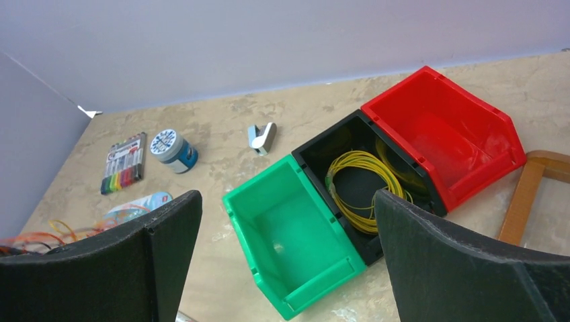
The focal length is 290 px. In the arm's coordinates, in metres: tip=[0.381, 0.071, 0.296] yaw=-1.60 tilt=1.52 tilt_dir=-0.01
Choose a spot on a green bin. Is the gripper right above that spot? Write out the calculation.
Green bin: at (302, 255)
Going straight down, the gripper lands at: (364, 300)
Gap right in the image ≈ -0.079 m
Gap up in the image ≈ 0.066 m
Image right, in the arm's axes = (cos(yaw), sin(yaw)) = (cos(-1.60), sin(-1.60)) = (-0.029, -1.000)
Image up, in the arm's axes = (-sin(yaw), cos(yaw)) = (1.000, -0.029)
Move = gap right × image right + gap up × image up = -0.079 × (-0.029, -1.000) + 0.066 × (1.000, -0.029) = (0.068, 0.077) m
Target = tip + move = (0.381, 0.071) + (0.068, 0.077) = (0.449, 0.148) m
Length of the move = √(0.068² + 0.077²) = 0.103 m
Lined up (within 0.02 m)? 0.103 ≥ 0.02, so no
